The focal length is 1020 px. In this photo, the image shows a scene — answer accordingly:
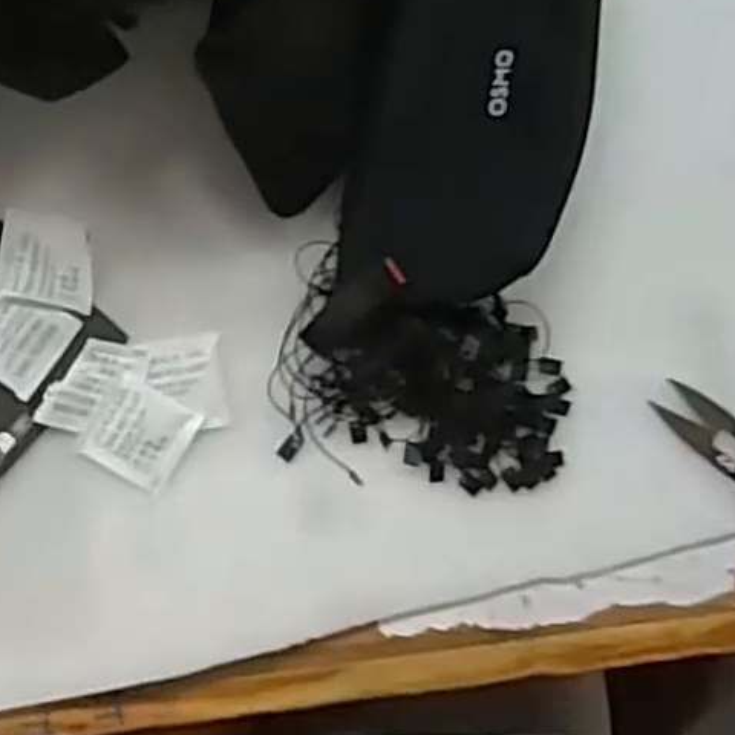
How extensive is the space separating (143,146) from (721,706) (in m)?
0.468

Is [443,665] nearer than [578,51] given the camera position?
No

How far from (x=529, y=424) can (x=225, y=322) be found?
138mm

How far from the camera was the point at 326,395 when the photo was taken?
0.436 metres

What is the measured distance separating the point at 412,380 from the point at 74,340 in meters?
0.144

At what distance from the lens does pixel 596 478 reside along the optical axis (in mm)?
447

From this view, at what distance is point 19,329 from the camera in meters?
0.420

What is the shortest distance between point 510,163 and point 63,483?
0.747ft

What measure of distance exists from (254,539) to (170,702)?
0.265 ft

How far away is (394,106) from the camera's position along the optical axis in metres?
0.412

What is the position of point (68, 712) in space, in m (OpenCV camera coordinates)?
(-0.128, 0.147, 0.441)

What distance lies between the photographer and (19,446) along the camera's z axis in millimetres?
426

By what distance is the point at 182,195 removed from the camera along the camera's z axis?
433 millimetres

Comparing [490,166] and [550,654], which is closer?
[490,166]

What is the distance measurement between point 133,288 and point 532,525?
0.199m

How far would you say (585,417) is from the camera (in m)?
0.446

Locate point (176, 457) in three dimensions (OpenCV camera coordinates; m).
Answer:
(-0.080, 0.037, 0.428)

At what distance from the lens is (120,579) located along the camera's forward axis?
432mm

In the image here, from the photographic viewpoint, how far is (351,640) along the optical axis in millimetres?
448

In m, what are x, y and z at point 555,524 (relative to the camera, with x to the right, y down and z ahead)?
(0.080, 0.067, 0.447)

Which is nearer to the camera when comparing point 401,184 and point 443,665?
point 401,184
